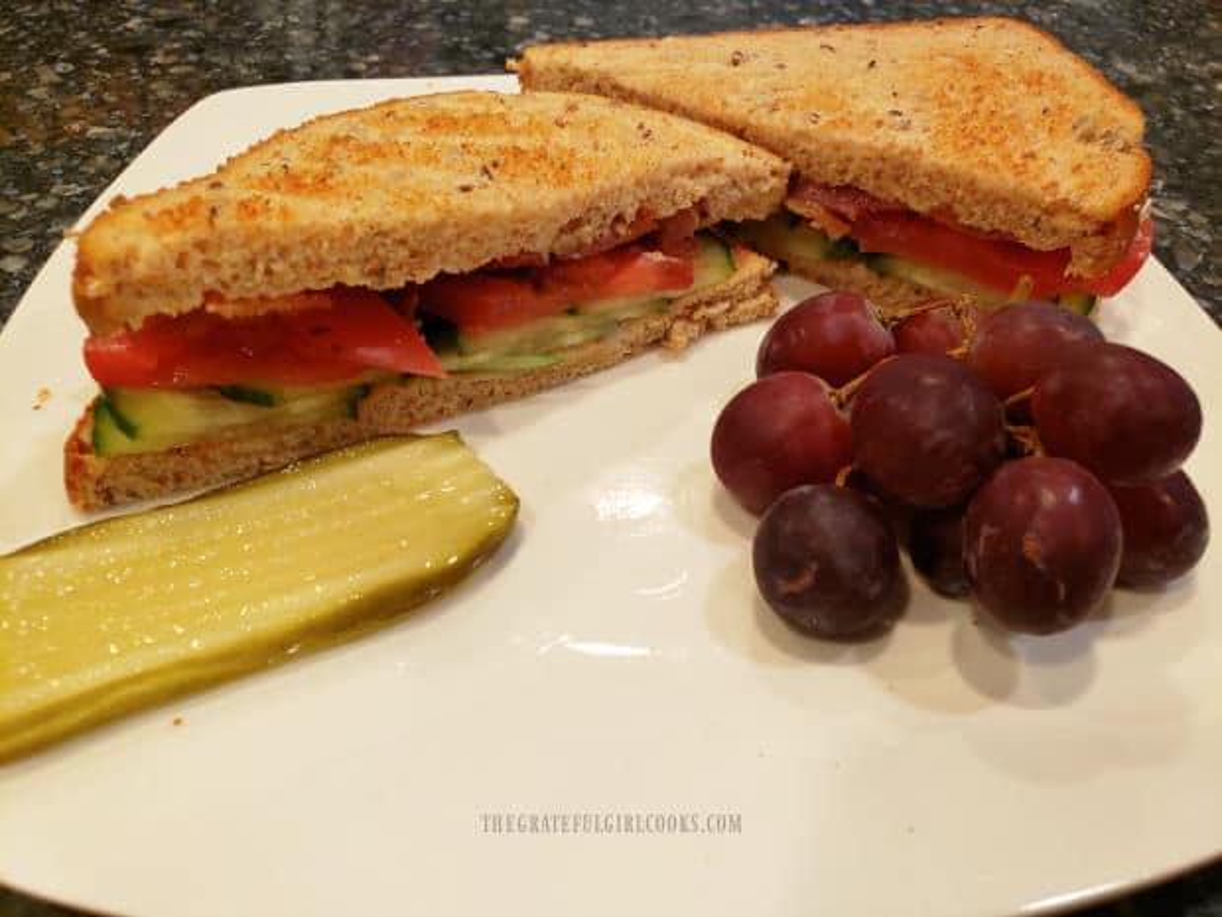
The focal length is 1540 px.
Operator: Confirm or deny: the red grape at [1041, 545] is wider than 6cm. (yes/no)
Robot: No
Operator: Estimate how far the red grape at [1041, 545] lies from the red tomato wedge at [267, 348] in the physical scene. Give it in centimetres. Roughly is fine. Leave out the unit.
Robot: 13
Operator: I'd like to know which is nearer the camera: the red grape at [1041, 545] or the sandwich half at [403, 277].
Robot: red grape
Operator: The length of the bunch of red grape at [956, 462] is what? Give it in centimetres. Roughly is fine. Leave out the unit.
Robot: 7
